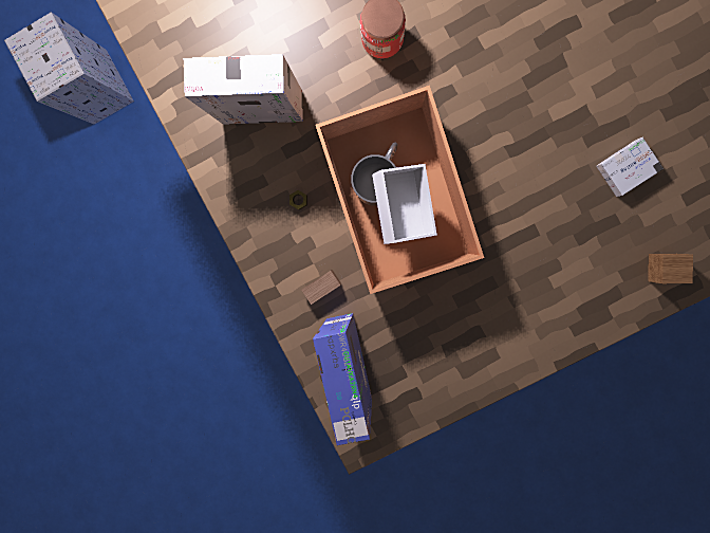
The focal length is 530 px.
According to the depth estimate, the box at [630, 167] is 0.967 m from the camera.
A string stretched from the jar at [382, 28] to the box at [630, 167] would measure 0.505 m.
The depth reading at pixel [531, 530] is 1.978 m.
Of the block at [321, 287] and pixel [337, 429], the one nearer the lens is pixel [337, 429].
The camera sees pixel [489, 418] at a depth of 1.965 m.
